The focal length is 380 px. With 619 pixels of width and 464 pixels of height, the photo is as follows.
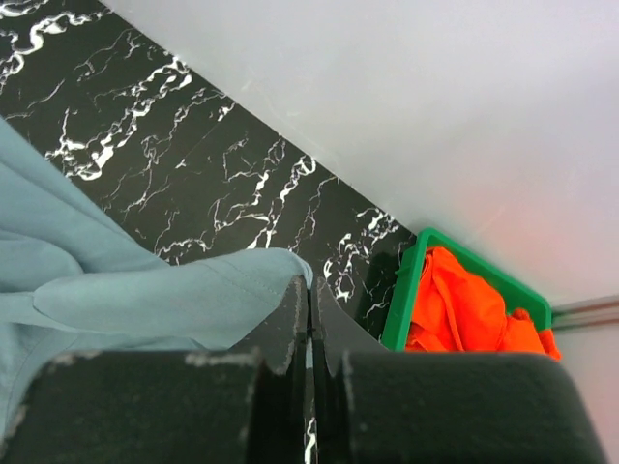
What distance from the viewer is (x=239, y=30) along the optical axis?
435 mm

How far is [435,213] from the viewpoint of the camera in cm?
52.7

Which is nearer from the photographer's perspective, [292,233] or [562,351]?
[292,233]

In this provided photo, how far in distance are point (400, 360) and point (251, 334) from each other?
0.061 metres

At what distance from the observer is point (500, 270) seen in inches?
21.89

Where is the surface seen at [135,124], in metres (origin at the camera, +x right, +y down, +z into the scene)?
(-0.214, -0.135, 0.454)

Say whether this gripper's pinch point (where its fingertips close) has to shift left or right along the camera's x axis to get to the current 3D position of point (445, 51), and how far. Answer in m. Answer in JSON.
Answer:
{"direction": "right", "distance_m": 0.126}

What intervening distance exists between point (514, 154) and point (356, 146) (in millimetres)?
186

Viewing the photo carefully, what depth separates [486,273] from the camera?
21.30 inches

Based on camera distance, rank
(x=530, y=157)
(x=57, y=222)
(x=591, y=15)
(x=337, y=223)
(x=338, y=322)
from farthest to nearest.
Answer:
(x=337, y=223), (x=530, y=157), (x=57, y=222), (x=591, y=15), (x=338, y=322)

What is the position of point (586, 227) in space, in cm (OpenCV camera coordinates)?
(31.9, -1.0, 43.7)

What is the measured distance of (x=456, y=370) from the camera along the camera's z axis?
0.108ft

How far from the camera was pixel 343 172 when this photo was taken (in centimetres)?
54.5

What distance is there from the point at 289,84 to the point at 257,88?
0.052m

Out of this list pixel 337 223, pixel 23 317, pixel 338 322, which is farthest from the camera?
pixel 337 223

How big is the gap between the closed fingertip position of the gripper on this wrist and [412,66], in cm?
31.5

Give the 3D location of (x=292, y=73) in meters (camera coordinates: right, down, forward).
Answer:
(-0.025, -0.193, 0.450)

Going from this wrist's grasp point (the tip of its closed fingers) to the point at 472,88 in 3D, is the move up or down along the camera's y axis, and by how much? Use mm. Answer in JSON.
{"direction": "up", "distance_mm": 165}

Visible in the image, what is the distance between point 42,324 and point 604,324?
65.8cm

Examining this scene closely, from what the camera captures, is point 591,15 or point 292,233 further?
point 292,233

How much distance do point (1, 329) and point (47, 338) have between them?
0.123 ft

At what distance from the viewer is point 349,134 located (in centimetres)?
48.5

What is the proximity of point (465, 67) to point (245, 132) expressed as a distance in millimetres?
287

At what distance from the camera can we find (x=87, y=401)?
3.1 centimetres

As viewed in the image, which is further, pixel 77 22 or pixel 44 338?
pixel 77 22

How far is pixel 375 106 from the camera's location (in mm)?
436

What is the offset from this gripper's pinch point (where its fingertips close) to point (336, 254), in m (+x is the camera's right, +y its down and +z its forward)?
(0.032, 0.005, 0.361)
